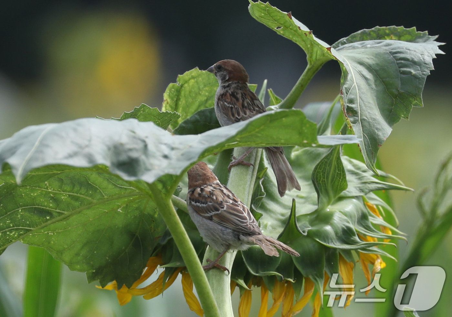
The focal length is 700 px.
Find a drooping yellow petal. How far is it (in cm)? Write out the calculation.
Location: (346, 276)
Endpoints: (341, 254), (349, 304)
Size in the image = √((349 − 341)² + (304 − 254)²) = 51 px
True size ≈ 4.8 cm
Distance = focal length × true size ÷ size in the image = 700 × 4.8 ÷ 51 = 65.9 cm
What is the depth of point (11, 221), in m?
0.55
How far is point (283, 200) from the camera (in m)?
0.66
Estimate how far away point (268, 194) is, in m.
0.66
